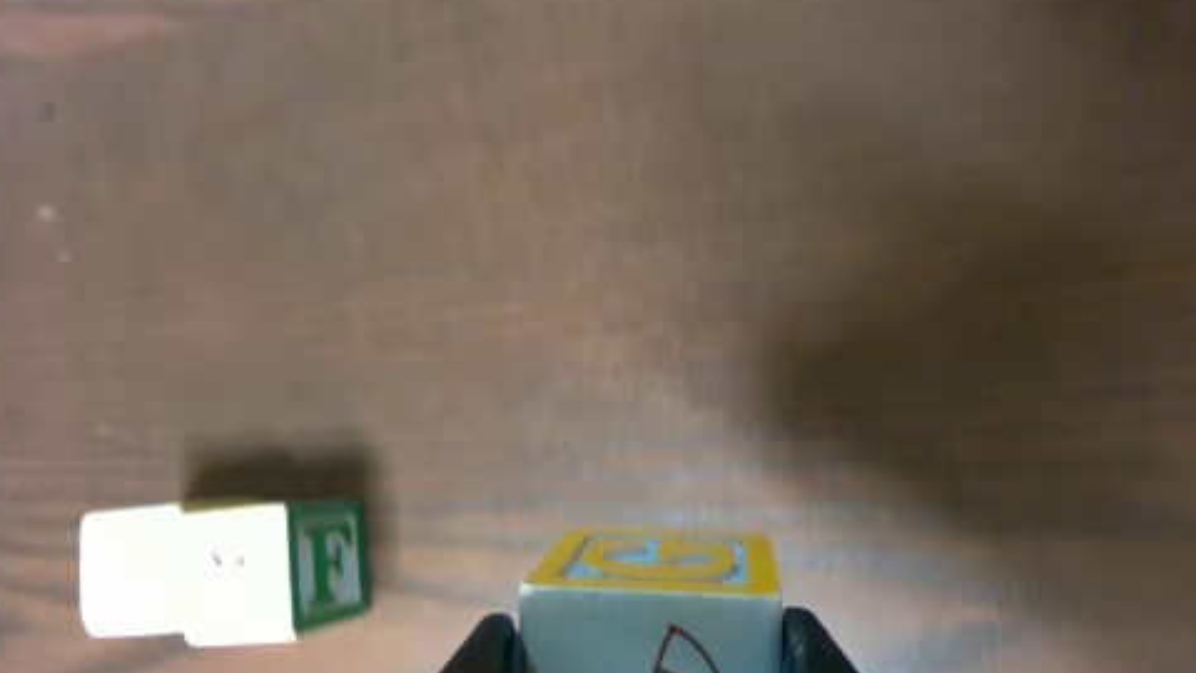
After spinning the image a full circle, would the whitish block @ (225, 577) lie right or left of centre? Left.
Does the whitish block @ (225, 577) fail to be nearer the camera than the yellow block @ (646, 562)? Yes.
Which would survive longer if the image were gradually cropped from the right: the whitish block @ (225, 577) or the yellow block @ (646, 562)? The whitish block.
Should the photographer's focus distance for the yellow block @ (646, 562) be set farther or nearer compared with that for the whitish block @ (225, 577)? Nearer.
